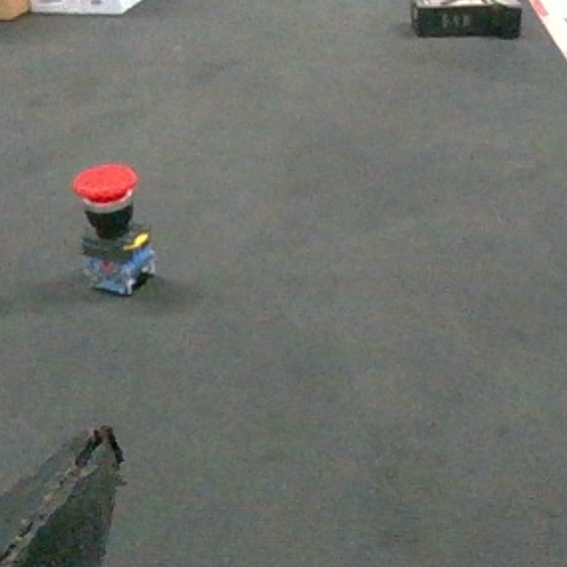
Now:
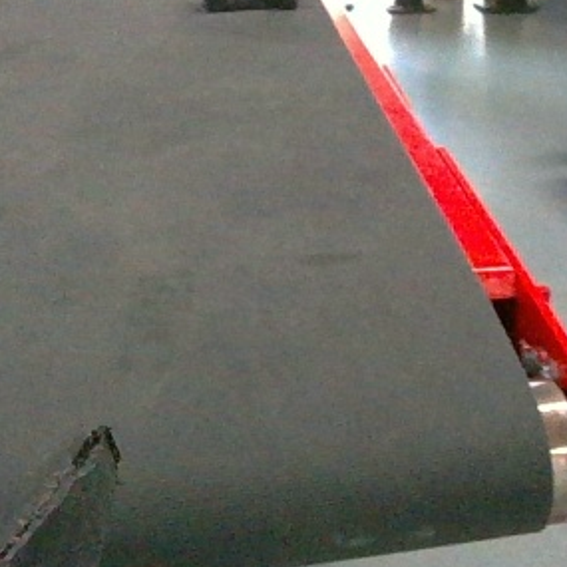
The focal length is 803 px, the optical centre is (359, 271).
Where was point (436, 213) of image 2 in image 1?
out of view
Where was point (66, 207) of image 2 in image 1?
[275, 300]
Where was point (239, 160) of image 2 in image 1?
[479, 246]
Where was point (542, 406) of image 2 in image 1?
out of view
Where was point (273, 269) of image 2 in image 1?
[549, 435]
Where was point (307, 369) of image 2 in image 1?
out of view
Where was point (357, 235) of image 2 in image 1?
out of view
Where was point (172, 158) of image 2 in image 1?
[396, 235]
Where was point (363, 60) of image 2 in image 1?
out of view
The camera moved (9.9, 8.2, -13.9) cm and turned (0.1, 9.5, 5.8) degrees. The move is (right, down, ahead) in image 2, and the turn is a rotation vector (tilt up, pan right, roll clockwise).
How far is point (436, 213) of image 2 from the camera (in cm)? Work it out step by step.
In image 1: out of view, so can't triangulate
Estimated depth ~ 65.1 cm
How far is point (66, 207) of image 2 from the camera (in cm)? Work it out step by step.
In image 1: (275, 300)
Lens distortion: small
With the camera's turn undone = (275, 300) rotated by (-0.1, -9.5, -5.8) degrees = (141, 318)
Disparity in y = 318 - 207 = 111 px
Pixels from centre = 318 - 271 = 47 px
Depth = (focal length * move down - pixels from centre * move ahead) / disparity = (803 * 8.2 - 47 * (-13.9)) / 111 = (6584.6 - (-653.3)) / 111 = 7237.9 / 111 = 65.2 cm
